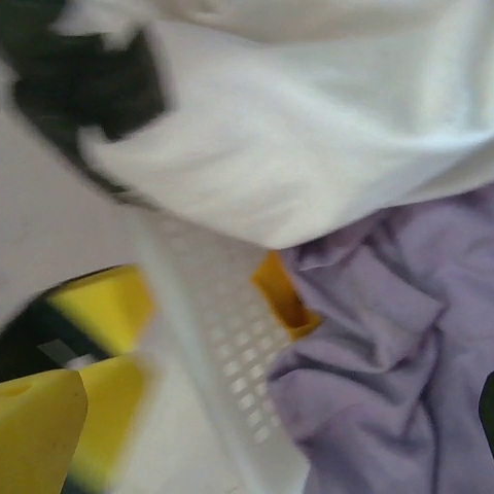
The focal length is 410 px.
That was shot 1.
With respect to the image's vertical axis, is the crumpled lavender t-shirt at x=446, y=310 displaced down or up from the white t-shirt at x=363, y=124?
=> down
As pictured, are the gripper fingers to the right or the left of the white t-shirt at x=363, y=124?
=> left
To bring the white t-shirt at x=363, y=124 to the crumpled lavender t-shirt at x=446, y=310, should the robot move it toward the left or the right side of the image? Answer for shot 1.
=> right
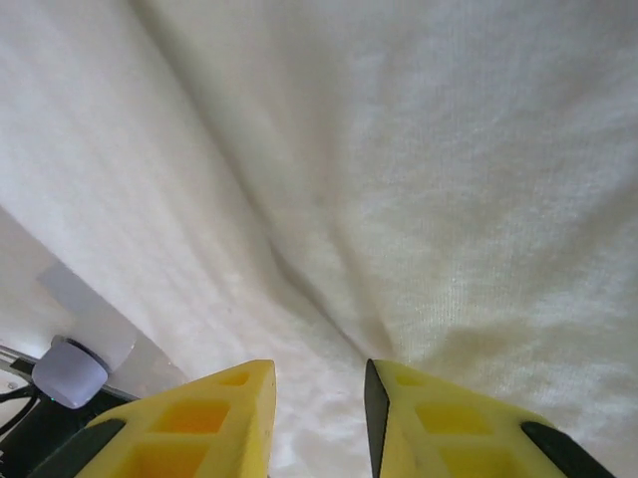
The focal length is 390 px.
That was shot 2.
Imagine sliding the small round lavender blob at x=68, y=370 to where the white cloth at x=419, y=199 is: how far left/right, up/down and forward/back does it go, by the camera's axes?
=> right by 17.4 centimeters, up by 9.0 centimeters, back by 17.5 centimeters
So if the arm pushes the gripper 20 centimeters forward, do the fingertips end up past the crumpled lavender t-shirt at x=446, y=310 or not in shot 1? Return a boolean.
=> true
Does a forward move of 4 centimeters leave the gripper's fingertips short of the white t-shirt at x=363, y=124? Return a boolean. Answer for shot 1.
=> true
